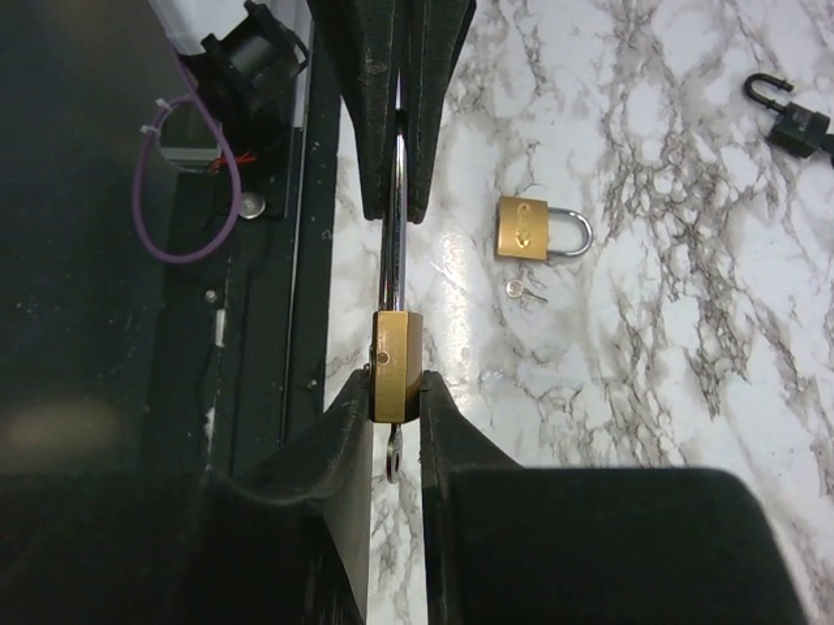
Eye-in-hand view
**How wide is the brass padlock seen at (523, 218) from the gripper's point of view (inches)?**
Just about 2.3 in.

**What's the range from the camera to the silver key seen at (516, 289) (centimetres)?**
The camera is 52.0 cm from the silver key seen at (516, 289).

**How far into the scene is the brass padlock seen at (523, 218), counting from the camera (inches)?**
Close to 20.6 in.

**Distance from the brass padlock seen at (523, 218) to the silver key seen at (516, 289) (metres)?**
About 0.074 m, straight-line.

